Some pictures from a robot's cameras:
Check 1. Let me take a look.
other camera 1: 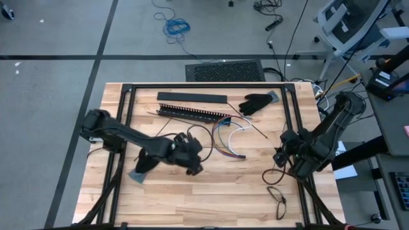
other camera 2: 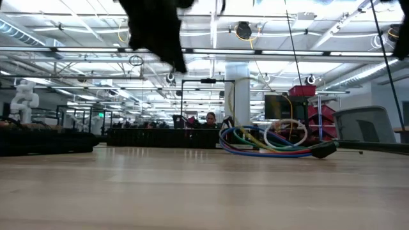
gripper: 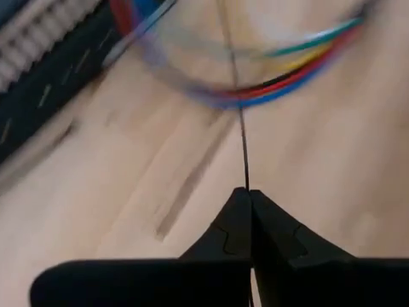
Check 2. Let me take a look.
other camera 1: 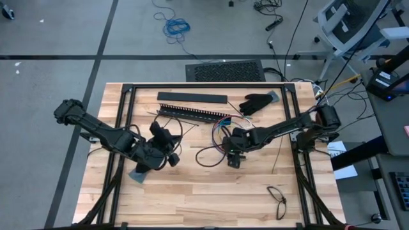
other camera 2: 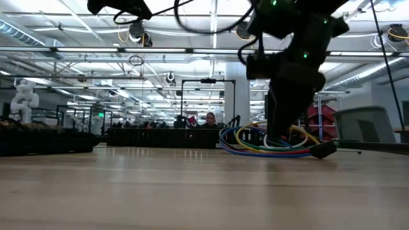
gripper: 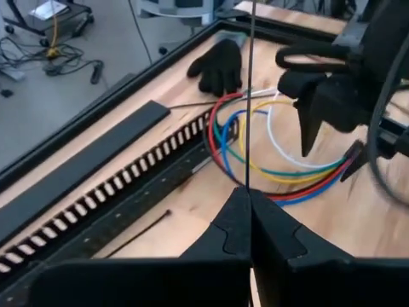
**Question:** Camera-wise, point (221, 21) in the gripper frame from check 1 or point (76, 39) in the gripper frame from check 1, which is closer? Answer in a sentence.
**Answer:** Point (76, 39) in the gripper frame from check 1 is in front.

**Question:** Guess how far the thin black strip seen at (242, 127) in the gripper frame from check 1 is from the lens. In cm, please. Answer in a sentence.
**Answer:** The camera is 23.6 cm from the thin black strip seen at (242, 127) in the gripper frame from check 1.

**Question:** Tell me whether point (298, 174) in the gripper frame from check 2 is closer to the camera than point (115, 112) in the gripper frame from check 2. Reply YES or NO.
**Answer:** YES

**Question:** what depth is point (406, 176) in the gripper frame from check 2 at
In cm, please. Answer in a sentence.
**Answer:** I'd say 37.3 cm.

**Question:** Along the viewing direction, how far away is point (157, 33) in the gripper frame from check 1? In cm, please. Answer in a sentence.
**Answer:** Its depth is about 27.4 cm.

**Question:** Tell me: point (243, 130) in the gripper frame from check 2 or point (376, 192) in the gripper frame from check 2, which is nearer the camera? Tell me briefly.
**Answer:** Going with point (376, 192) in the gripper frame from check 2.

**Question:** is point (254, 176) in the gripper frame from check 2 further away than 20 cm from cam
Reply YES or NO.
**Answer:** YES

